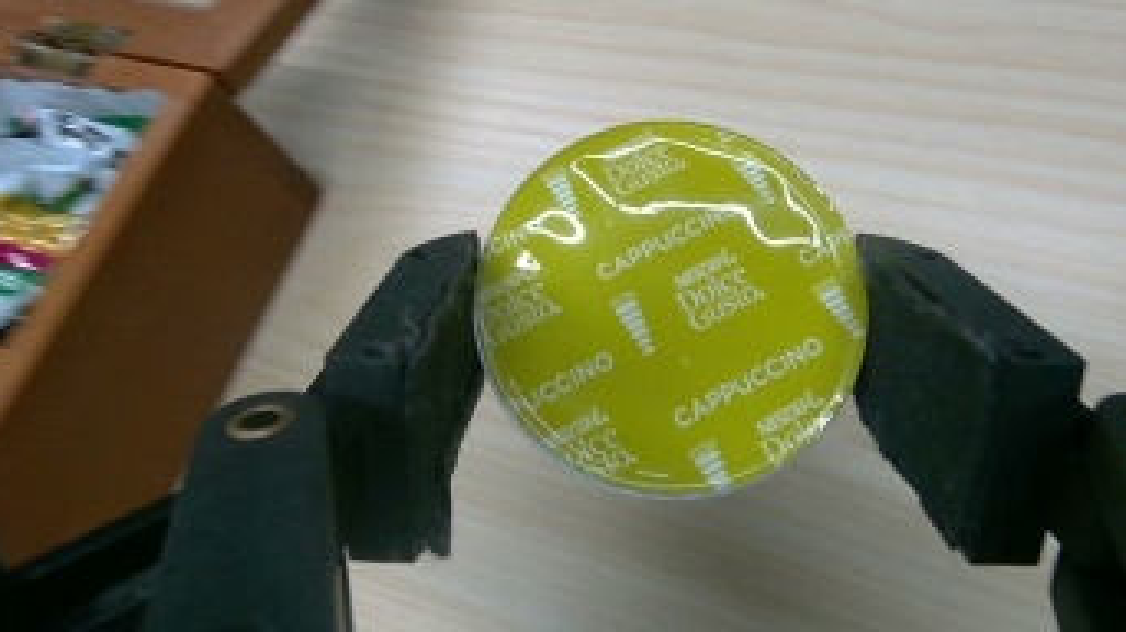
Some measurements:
Input: Is the width of the yellow-green Dolce Gusto cappuccino capsule above 0.02 meters?
(A) Yes
(B) No
Output: (A) Yes
Input: At what distance from the camera does the yellow-green Dolce Gusto cappuccino capsule appear?
(A) 0.149 meters
(B) 0.269 meters
(C) 0.083 meters
Output: (C) 0.083 meters
